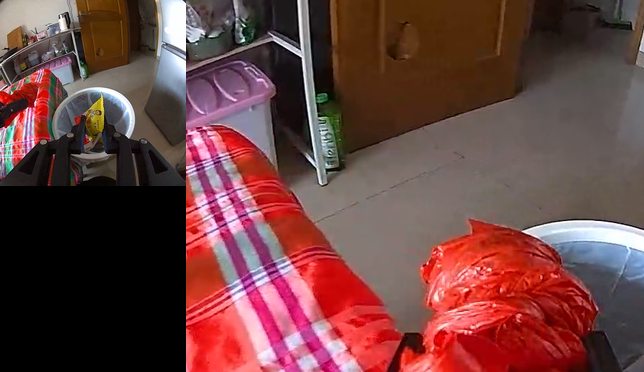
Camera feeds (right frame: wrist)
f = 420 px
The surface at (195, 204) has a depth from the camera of 30 cm.
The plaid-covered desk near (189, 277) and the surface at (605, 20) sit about 357 cm from each other.
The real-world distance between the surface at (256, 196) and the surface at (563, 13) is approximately 298 cm.
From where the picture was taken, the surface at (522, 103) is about 165 cm away.
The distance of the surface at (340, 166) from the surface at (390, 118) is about 24 cm.
